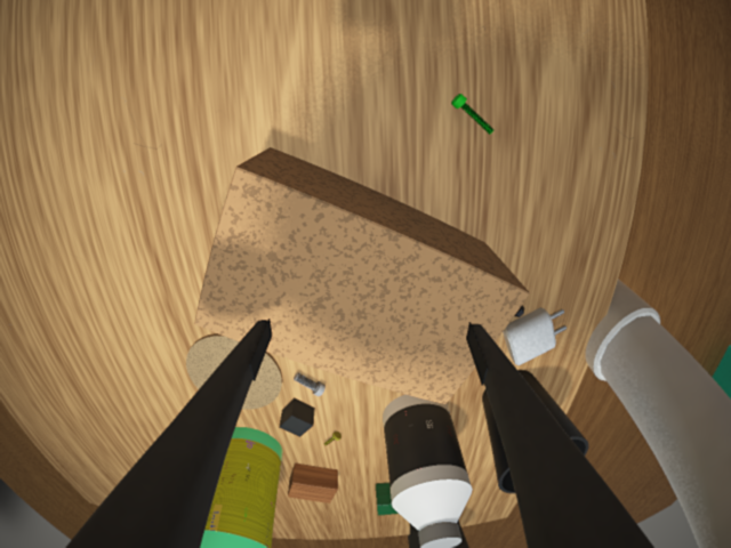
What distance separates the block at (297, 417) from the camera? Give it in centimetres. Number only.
27.9
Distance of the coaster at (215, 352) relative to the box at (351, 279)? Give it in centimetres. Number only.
16.6
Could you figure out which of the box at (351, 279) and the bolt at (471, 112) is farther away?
bolt
